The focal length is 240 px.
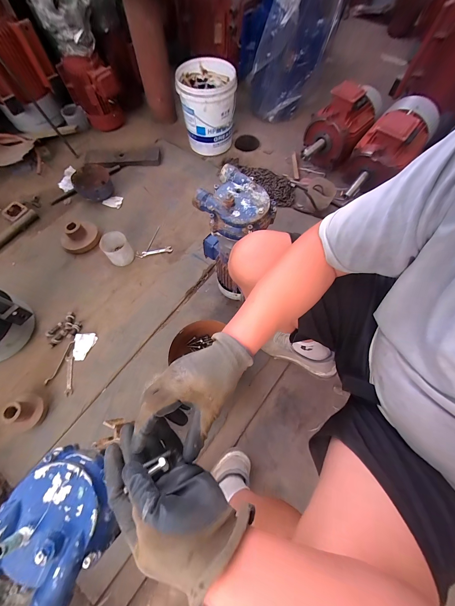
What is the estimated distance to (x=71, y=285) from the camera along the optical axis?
1058 millimetres

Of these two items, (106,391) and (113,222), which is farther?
(113,222)

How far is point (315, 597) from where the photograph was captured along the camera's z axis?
0.225m

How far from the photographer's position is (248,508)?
0.266 metres

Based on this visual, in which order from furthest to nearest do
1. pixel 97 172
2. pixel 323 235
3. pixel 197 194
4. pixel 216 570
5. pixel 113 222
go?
pixel 97 172, pixel 113 222, pixel 197 194, pixel 323 235, pixel 216 570

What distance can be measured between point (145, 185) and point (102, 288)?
2.139ft

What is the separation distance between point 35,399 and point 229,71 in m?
1.921

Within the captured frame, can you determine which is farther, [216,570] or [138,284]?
[138,284]

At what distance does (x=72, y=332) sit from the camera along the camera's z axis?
944 mm

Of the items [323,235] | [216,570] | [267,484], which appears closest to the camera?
[216,570]

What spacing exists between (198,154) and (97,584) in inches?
75.00

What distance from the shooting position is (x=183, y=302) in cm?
100.7

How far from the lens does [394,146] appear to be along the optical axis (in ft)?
3.418

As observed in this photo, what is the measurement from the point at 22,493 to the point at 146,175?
143.4 centimetres

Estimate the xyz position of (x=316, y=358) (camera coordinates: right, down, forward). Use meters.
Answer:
(0.284, 0.178, 0.769)

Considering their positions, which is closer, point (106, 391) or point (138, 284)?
point (106, 391)

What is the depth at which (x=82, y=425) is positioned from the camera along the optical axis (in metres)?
0.807

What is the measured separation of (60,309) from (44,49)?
1567 millimetres

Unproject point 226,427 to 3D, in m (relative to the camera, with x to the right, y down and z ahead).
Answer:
(-0.005, 0.420, 0.807)

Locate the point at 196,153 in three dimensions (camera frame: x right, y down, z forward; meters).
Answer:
(-0.191, -0.932, 1.489)

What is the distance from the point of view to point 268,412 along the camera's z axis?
85.6 cm

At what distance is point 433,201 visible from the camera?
0.744ft

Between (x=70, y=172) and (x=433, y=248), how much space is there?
1718 mm
